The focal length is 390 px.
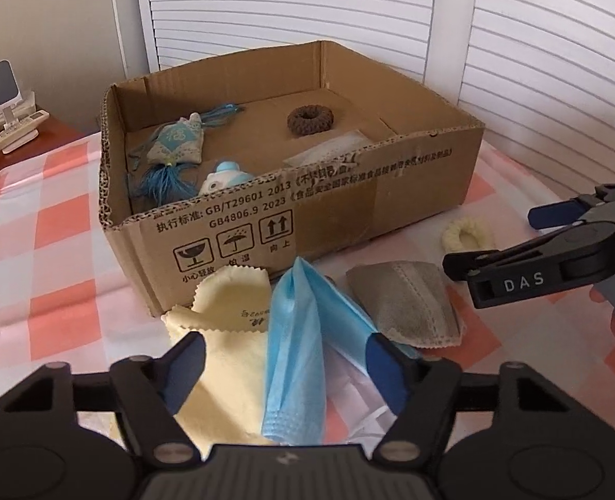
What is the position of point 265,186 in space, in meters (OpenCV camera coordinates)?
(-0.021, -0.032, 0.192)

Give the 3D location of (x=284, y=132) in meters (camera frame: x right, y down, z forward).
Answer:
(-0.021, -0.112, 0.353)

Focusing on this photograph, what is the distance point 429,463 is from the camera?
5.9 cm

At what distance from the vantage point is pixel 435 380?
0.085 meters

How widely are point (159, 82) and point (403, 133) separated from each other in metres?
0.251

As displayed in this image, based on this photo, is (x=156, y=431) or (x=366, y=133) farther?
(x=366, y=133)

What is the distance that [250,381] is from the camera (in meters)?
0.167

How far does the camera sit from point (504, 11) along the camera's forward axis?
0.331 m

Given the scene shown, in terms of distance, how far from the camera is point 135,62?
2.838 ft

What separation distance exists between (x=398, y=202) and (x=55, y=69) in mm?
908

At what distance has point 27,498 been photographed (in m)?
0.039

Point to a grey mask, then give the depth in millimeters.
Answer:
[404, 305], 194 millimeters

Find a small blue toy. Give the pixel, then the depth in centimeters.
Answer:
(224, 175), 22.8 centimeters

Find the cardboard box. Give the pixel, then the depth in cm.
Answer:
(291, 207), 21.1 cm

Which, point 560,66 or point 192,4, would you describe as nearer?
point 560,66

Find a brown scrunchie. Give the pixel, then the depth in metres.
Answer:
(309, 122), 0.339 metres

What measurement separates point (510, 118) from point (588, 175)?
4.83 inches

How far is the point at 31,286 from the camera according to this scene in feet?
0.771

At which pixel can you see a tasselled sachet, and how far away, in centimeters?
(177, 141), 30.3 centimeters

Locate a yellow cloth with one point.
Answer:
[224, 315]

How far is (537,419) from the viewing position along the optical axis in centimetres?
6.4

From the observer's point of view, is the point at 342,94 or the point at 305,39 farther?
the point at 305,39

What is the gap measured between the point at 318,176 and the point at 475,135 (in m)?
0.127
